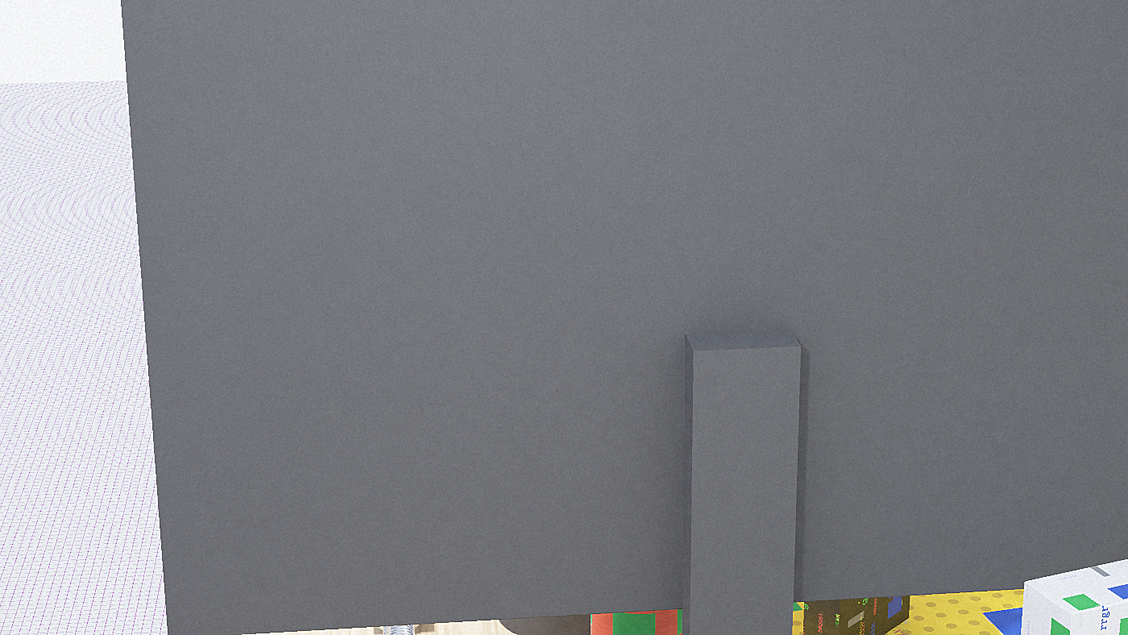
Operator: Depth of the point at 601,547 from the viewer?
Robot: 1.183 meters, roughly.
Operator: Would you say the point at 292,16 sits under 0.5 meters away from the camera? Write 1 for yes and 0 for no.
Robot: 0
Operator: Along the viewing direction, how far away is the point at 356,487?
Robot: About 1.155 meters from the camera.
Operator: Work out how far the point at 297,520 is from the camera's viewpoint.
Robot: About 1.158 meters from the camera.
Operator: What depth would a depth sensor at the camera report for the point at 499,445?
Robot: Around 1.157 meters.
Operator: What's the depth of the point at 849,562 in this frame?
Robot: Roughly 1.202 meters from the viewpoint.
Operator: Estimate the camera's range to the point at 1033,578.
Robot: It's roughly 1.218 meters from the lens.
